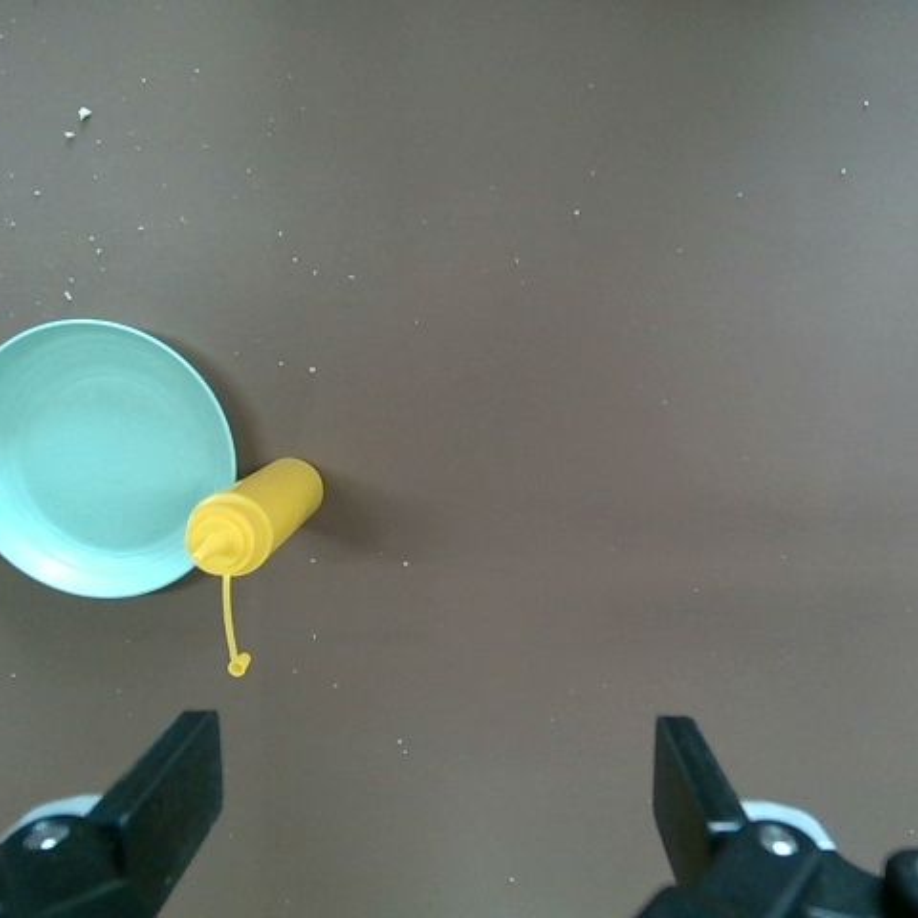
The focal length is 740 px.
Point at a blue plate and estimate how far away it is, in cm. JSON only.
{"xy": [92, 438], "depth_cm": 53.4}
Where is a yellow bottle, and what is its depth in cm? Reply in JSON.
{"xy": [241, 524], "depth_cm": 39.8}
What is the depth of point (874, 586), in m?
0.560
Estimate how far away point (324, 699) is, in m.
0.574
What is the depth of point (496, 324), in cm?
52.4
